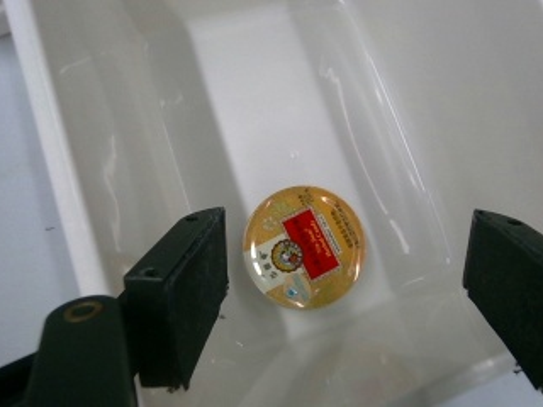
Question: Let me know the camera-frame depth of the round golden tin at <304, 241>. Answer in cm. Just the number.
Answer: 20.8

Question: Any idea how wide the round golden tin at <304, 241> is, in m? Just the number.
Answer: 0.068

